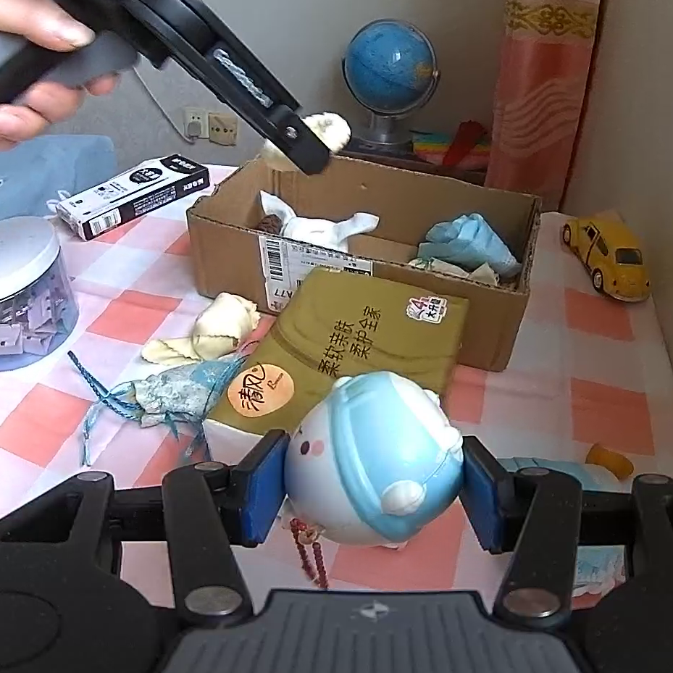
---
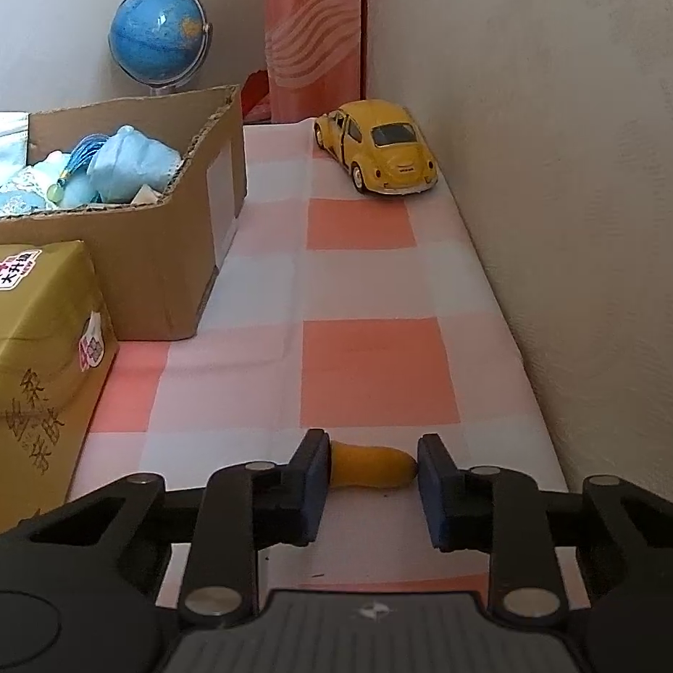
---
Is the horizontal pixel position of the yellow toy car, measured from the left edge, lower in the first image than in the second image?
no
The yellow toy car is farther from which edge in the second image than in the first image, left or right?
right
